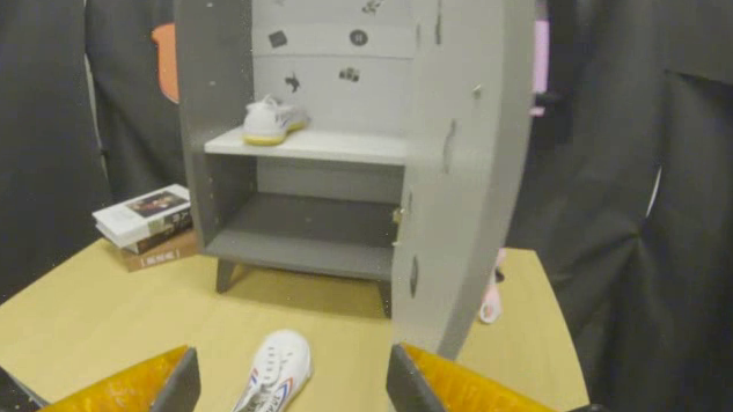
Query: Work out how far the grey shoe cabinet at column 213, row 74 is from the camera's viewpoint. (in mm) Reply in plain English.
Result: I'd say 582mm.
Query: what's the real distance the grey shoe cabinet at column 213, row 74 to the wooden table at column 92, row 316
(in mm) Reply in plain English.
Result: approx 577mm
Query: I need to know if the wooden table at column 92, row 316 is closer than 1000mm to the camera. (yes/no)
Result: yes
Query: In the actual world, point column 220, row 74 is how far from point column 224, row 22, in mm? Reply in plain English.
Result: I'd say 123mm.
Query: Of point column 550, row 308 and point column 224, row 22, which is a longer way from the camera? Reply in plain English.
Result: Point column 550, row 308 sits farther back.
